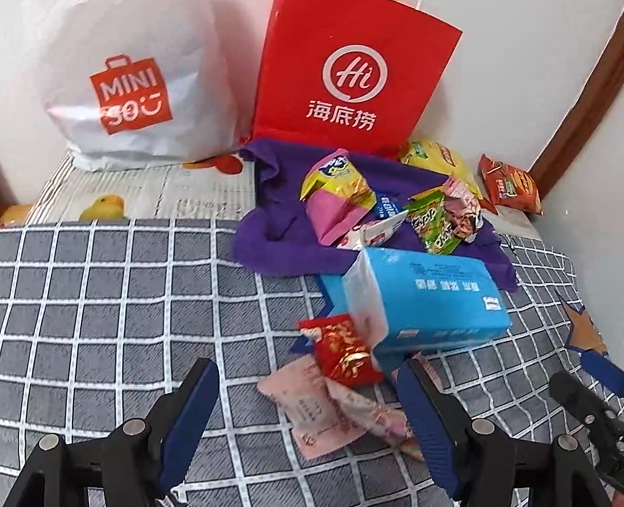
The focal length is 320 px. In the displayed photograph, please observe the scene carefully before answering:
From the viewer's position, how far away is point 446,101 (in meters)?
0.513

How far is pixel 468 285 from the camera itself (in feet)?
0.921

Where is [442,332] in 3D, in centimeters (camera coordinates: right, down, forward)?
(11.1, 6.6, 24.7)

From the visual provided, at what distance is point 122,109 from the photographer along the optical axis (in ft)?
0.970

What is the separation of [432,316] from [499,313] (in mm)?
92

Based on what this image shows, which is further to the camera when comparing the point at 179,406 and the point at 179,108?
the point at 179,108

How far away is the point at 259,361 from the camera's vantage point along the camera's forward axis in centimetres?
24.0

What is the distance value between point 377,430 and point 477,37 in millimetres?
604

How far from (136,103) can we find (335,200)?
259mm

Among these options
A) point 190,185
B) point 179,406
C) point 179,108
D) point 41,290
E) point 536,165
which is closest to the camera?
point 179,406

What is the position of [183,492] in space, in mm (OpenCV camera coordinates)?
(-85, 156, 152)

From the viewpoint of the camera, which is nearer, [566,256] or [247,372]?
[247,372]

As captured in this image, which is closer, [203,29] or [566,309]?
[203,29]

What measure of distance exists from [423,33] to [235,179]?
316 millimetres

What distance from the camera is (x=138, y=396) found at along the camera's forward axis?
0.192 m

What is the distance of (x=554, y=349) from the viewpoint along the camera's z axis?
1.103 feet

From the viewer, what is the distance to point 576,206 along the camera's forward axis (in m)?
0.561

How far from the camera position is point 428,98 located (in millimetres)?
391

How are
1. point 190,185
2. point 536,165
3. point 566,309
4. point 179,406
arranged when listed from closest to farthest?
point 179,406 < point 190,185 < point 566,309 < point 536,165

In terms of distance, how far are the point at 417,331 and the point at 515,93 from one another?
1.911 ft

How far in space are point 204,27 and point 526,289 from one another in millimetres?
548

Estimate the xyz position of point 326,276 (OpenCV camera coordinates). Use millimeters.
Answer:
(15, 23, 319)

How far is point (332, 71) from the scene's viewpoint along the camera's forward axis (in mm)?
360
